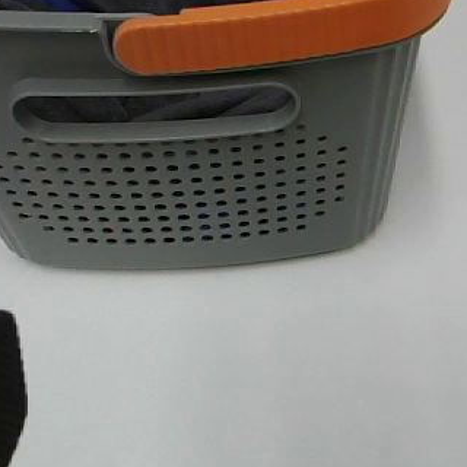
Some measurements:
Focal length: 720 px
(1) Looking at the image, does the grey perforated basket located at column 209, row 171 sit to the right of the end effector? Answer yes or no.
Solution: no
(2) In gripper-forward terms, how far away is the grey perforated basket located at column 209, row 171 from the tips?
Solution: Along the gripper's pointing direction, the grey perforated basket located at column 209, row 171 lies ahead of the fingertips by 22.1 cm.
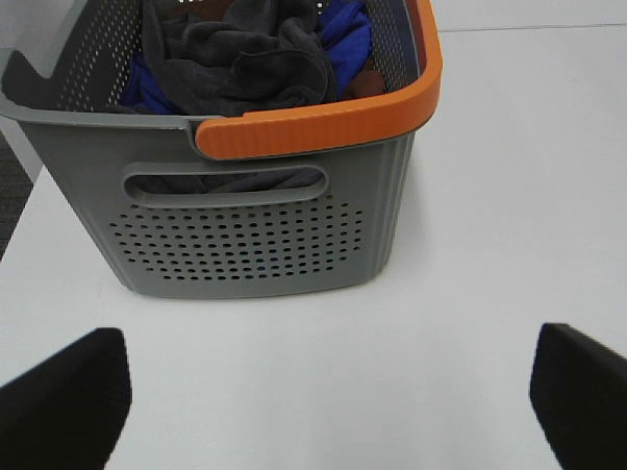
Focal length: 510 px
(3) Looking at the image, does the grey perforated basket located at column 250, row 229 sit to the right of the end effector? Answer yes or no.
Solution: no
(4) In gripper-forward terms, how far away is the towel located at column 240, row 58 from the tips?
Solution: Along the gripper's pointing direction, the towel located at column 240, row 58 lies ahead of the fingertips by 39.9 cm.
